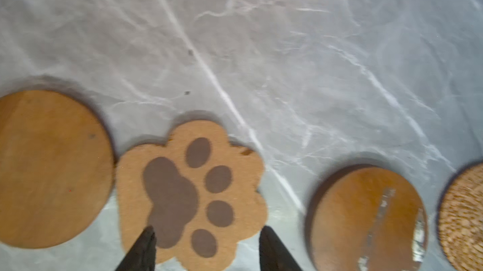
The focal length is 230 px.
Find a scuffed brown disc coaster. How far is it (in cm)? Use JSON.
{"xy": [472, 209], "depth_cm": 21.0}
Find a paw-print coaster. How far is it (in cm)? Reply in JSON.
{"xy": [186, 184], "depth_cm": 18.1}
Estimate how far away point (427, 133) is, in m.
0.209
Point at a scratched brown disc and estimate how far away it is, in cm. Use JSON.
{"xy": [367, 235], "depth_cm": 19.2}
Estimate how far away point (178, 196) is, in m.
0.180
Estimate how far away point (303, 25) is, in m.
0.196
